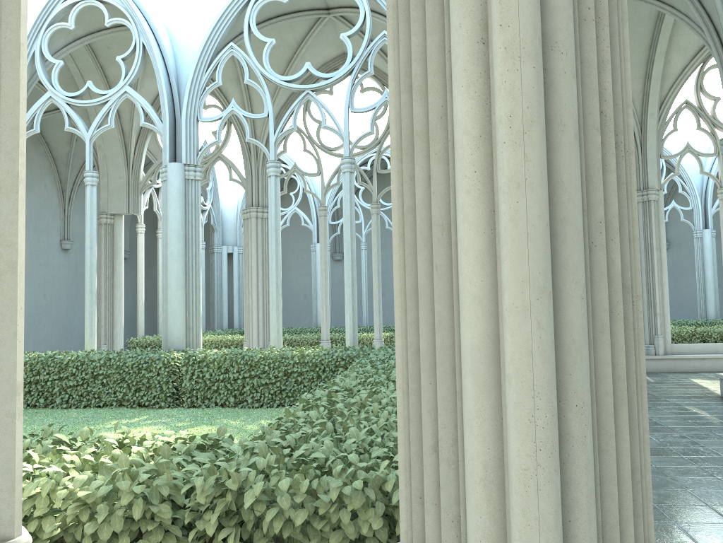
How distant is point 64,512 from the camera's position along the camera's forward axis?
2.52 meters

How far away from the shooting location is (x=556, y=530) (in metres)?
1.49

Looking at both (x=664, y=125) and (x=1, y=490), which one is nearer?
(x=1, y=490)

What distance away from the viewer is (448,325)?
1.73 meters

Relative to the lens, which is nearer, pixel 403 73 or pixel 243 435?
pixel 403 73

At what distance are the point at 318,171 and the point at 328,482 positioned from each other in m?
13.5

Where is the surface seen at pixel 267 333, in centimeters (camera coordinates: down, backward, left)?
(150, -1519, 229)

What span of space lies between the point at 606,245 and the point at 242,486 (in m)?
1.57

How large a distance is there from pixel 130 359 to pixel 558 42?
9167 mm

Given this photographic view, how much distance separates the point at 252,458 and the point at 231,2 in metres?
10.0

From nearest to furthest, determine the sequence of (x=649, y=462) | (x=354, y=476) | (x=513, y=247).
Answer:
(x=513, y=247), (x=649, y=462), (x=354, y=476)

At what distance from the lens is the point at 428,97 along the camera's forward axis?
1.80 metres

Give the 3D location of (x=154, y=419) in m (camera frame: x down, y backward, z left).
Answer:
(2.02, -8.53, 2.82)

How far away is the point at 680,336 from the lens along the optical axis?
1512cm

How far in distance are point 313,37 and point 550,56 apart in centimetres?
1295

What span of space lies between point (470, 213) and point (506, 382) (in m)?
0.44

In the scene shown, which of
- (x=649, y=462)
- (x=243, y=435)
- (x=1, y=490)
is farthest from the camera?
(x=243, y=435)

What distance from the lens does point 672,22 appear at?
42.5ft

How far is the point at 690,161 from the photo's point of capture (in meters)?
23.1

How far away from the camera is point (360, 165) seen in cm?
2522

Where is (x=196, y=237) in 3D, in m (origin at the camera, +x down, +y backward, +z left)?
(-0.58, -10.77, 2.84)

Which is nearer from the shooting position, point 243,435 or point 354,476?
point 354,476

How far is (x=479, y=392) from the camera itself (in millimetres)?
1616
